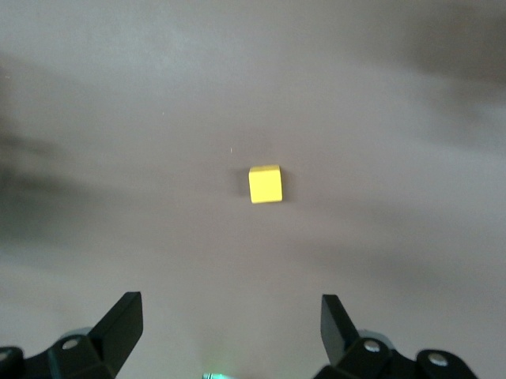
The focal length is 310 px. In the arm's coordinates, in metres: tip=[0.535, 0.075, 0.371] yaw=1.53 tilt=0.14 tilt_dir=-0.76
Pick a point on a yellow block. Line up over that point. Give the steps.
Yellow block: pixel (266, 189)
Spot straight below the gripper: (264, 183)
Offset right in the picture ≈ 0.002 m
Offset up in the picture ≈ -0.010 m
Picture right, in the arm's axes = (cos(yaw), sin(yaw)) = (cos(1.53), sin(1.53)) = (0.041, 0.999)
Picture up, in the arm's axes = (-sin(yaw), cos(yaw)) = (-0.999, 0.041)
Move = offset right × picture right + offset up × picture up = 0.002 × (0.041, 0.999) + (-0.010) × (-0.999, 0.041) = (0.010, 0.002) m
Goal = tip + move = (0.535, 0.075) + (0.010, 0.002) = (0.545, 0.077) m
Distance to move = √(0.010² + 0.002²) = 0.010 m
Lined up already (within 0.02 m)? 0.010 < 0.02, so yes
